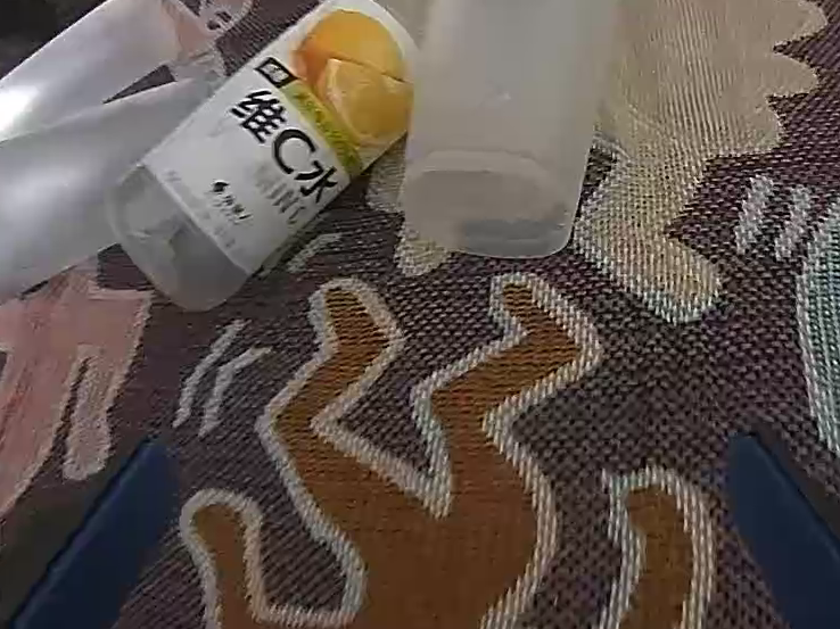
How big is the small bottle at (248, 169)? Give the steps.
Actual span: about 13.1 cm
Edges: (142, 270), (400, 25)
Span in the image = sqrt((400 - 142)^2 + (270 - 25)^2) = 356 px
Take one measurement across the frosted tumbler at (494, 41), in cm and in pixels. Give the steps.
Actual span: about 6.4 cm
Edges: (426, 32), (609, 56)
Span in the image = sqrt((609 - 426)^2 + (56 - 32)^2) = 185 px
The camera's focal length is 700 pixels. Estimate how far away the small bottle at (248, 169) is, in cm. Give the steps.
Depth = focal length * actual span / span in the image = 700 * 13.1 / 356 = 25.8 cm
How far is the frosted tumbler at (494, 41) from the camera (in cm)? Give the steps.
Depth = focal length * actual span / span in the image = 700 * 6.4 / 185 = 24.2 cm
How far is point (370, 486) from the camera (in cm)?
19.7
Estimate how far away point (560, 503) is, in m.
0.17
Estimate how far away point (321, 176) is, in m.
0.25
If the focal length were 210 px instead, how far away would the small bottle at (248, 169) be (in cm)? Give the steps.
Depth = focal length * actual span / span in the image = 210 * 13.1 / 356 = 7.7 cm
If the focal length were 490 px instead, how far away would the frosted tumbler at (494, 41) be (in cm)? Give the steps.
Depth = focal length * actual span / span in the image = 490 * 6.4 / 185 = 17.0 cm
